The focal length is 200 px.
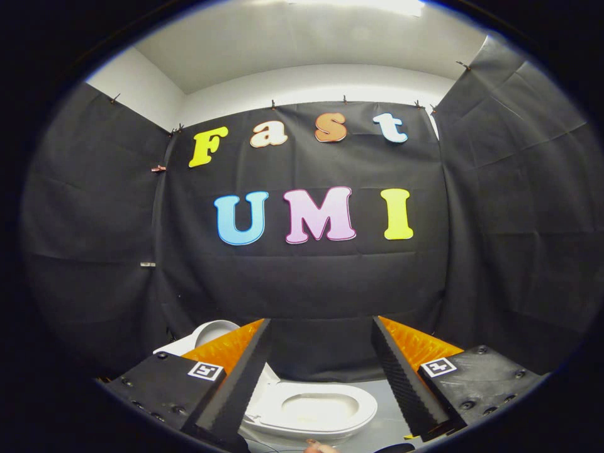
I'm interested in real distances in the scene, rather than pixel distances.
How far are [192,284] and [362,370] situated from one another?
1.192 meters

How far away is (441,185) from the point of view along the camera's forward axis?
938 millimetres

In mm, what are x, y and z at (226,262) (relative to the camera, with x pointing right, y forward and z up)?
(-418, 1039, -222)

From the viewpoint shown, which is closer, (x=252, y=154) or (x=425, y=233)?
(x=425, y=233)

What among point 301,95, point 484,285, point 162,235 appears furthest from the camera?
point 301,95

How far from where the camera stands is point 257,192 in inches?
42.42

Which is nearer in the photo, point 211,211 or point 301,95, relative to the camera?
point 211,211

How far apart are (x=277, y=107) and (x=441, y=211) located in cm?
129.0

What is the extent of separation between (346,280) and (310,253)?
0.239 meters

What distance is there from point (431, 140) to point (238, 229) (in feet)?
4.334

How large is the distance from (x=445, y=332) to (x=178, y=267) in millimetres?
1691

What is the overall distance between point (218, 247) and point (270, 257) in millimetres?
313

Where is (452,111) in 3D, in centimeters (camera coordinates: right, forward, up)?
(90.2, 78.0, 84.9)

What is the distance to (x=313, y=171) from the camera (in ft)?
3.473

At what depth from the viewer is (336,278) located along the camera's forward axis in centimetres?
96.0

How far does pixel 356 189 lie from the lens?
1.012 meters

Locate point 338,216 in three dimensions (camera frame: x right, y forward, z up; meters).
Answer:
(0.180, 1.003, 0.056)

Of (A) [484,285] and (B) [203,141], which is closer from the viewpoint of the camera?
(A) [484,285]

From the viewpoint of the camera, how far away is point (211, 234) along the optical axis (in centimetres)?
107.8

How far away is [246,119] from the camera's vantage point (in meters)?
1.186

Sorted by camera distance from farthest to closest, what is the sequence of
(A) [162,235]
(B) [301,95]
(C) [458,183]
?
(B) [301,95], (A) [162,235], (C) [458,183]

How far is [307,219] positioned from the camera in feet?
3.351

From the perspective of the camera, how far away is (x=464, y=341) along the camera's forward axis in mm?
647
